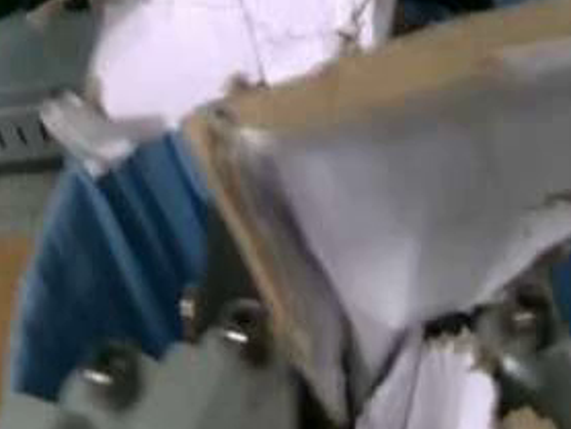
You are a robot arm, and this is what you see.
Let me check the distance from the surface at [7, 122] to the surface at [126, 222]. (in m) Roughly 0.624m
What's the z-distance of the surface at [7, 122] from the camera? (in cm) Roughly 79.0cm
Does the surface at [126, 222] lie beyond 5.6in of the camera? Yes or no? Yes
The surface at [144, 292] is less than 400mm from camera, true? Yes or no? Yes
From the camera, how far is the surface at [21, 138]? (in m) Roughly 0.800m
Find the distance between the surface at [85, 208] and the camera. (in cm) Roughly 23.3cm
